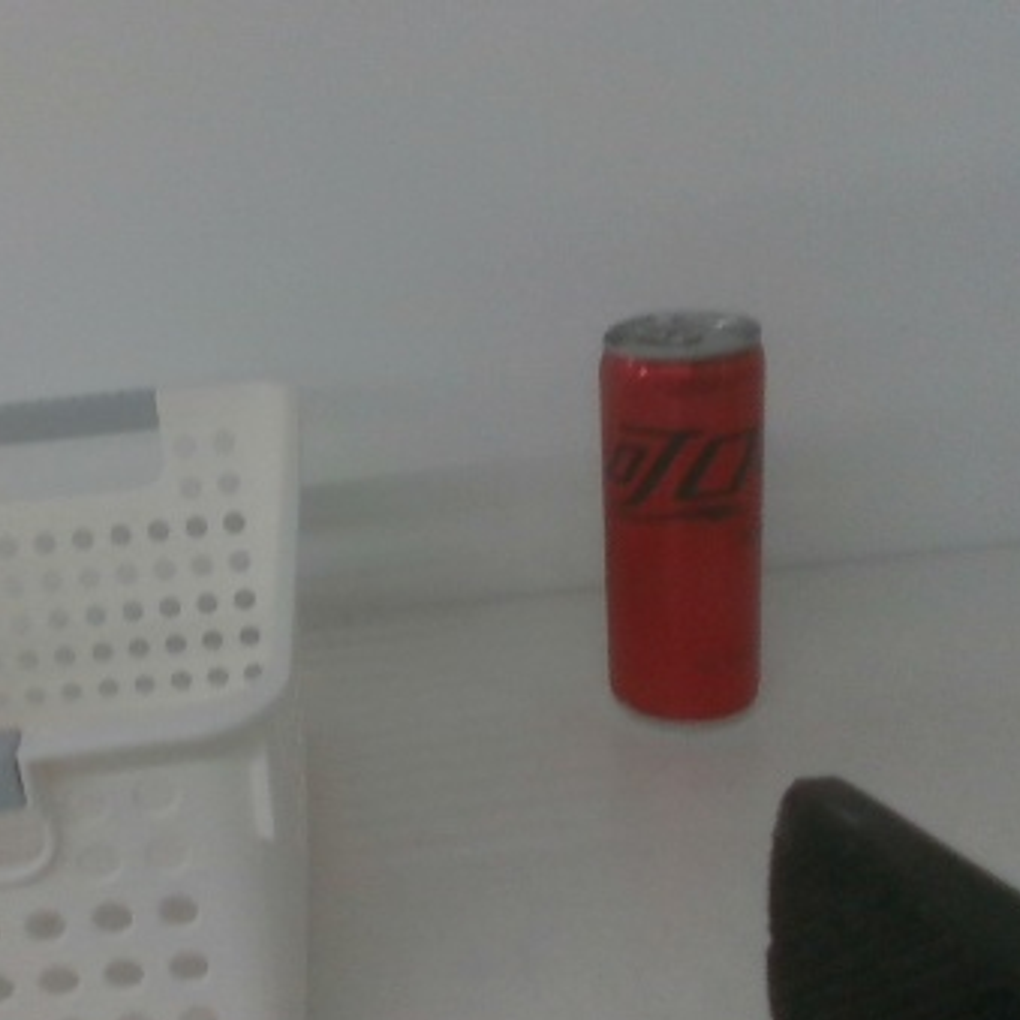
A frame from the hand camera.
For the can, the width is 5 centimeters.
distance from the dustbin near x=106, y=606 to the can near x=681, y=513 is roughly 23 centimeters
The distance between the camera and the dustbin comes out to 54 centimeters.
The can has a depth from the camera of 47 centimeters.
